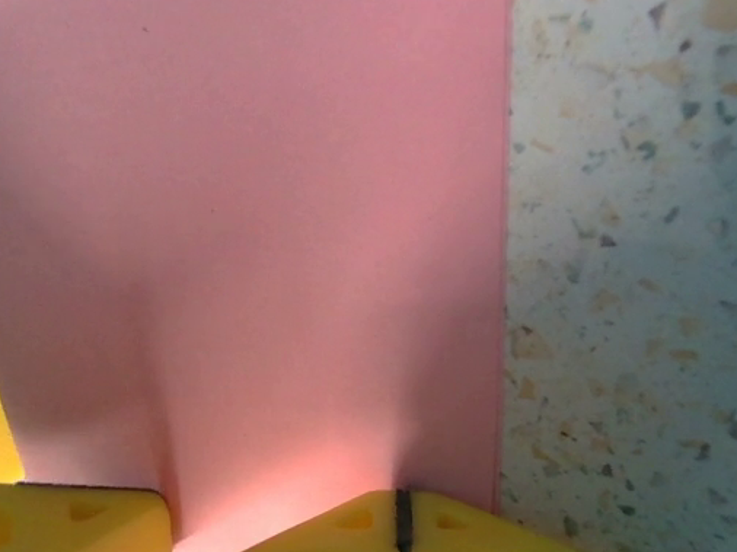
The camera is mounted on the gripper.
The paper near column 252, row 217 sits 0.09 m from the camera.
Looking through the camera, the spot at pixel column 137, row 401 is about 0.11 m away.
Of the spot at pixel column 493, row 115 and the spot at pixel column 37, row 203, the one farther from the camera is the spot at pixel column 37, row 203.
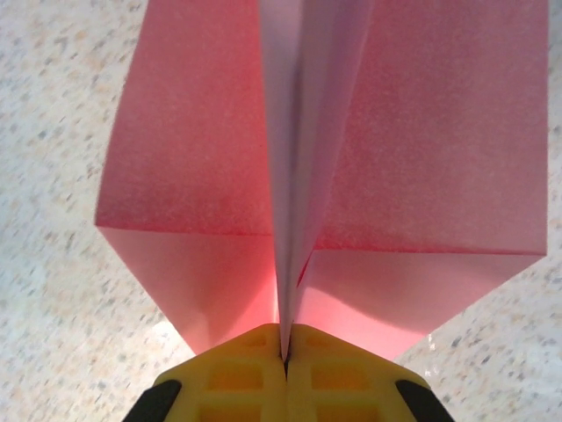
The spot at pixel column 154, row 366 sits 0.19 m from the camera.
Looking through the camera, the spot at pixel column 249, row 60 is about 0.09 m away.
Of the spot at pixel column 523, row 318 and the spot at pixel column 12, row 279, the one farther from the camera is the spot at pixel column 12, row 279.
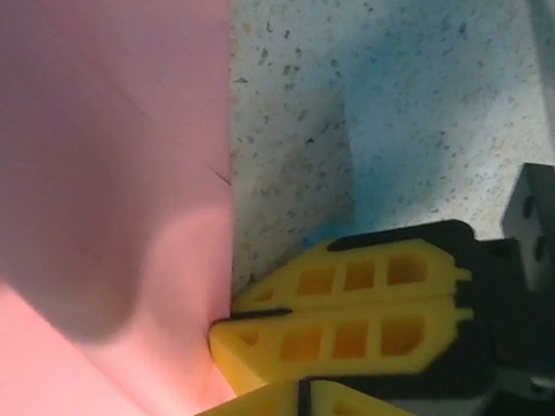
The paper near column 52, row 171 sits 0.09 m from the camera.
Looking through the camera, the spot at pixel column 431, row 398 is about 0.09 m away.
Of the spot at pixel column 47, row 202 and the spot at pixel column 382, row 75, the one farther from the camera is the spot at pixel column 382, row 75.
